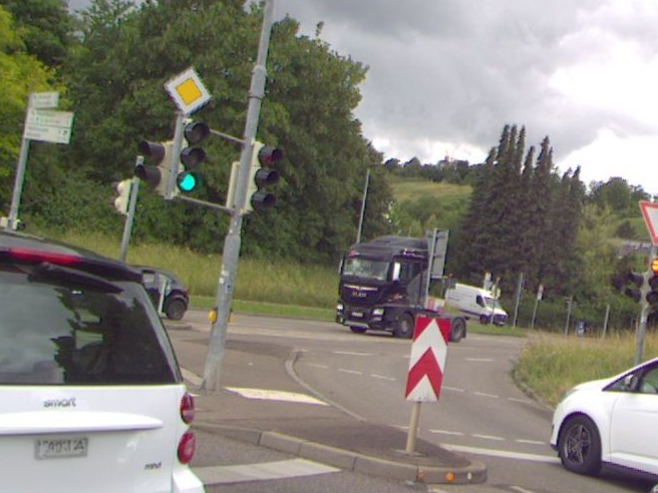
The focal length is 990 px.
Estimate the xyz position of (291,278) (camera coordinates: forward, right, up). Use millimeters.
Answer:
(59592, -2059, -1822)

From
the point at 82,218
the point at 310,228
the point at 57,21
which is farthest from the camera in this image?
the point at 57,21

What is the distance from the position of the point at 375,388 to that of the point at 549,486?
8.08 meters

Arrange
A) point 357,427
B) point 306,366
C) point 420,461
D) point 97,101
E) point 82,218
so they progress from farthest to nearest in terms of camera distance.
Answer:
point 97,101 → point 82,218 → point 306,366 → point 357,427 → point 420,461

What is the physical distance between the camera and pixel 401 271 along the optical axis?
122ft

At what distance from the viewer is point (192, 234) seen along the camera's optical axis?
58.6 meters

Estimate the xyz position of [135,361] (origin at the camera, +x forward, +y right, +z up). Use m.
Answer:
(3.49, -0.64, -0.38)

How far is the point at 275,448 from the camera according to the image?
9116 millimetres

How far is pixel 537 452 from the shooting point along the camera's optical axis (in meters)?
12.0

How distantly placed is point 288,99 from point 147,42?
8.42 m

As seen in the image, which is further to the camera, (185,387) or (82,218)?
(82,218)

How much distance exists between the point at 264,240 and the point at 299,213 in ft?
14.2

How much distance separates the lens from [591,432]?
1028 centimetres

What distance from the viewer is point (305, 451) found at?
8.88 m

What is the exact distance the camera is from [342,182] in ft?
251

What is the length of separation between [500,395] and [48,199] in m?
39.1

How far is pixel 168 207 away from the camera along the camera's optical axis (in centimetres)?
5717

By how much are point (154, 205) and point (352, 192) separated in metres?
12.9

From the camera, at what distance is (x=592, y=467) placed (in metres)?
10.2

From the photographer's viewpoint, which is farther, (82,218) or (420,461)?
(82,218)

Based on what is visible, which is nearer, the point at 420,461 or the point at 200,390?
the point at 200,390

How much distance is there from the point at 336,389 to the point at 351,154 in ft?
192

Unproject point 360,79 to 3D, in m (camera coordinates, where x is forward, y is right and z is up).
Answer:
(63.84, 2.17, 10.13)
